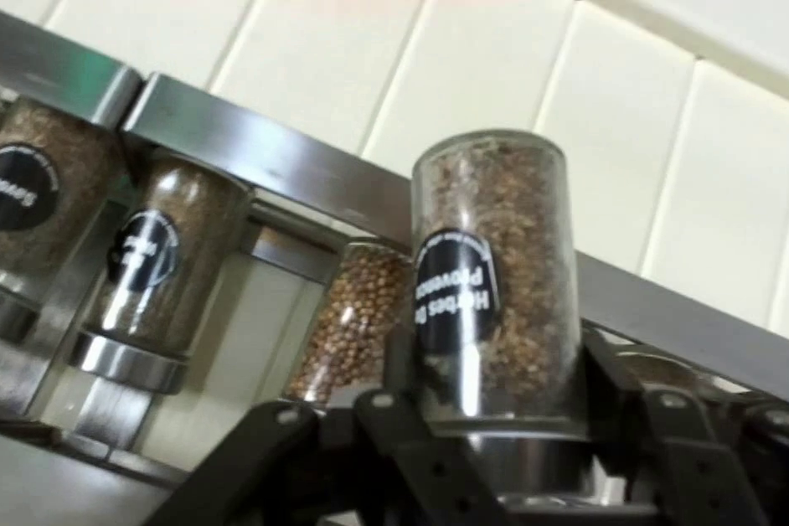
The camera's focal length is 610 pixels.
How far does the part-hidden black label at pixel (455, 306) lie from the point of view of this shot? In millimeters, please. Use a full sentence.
The range from the camera to the part-hidden black label at pixel (455, 306) is 144 mm.
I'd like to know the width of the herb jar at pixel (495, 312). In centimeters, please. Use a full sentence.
Side to side, the width of the herb jar at pixel (495, 312) is about 3.9 cm.
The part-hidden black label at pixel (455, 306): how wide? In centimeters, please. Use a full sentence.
The true width of the part-hidden black label at pixel (455, 306) is 2.1 cm.
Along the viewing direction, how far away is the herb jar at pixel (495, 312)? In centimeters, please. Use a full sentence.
The herb jar at pixel (495, 312) sits 14.2 cm from the camera.
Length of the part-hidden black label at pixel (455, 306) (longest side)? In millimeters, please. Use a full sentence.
Along its longest axis, the part-hidden black label at pixel (455, 306) measures 30 mm.
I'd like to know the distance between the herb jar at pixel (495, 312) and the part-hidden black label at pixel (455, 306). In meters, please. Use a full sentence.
A straight line from the herb jar at pixel (495, 312) to the part-hidden black label at pixel (455, 306) would be 0.009 m long.
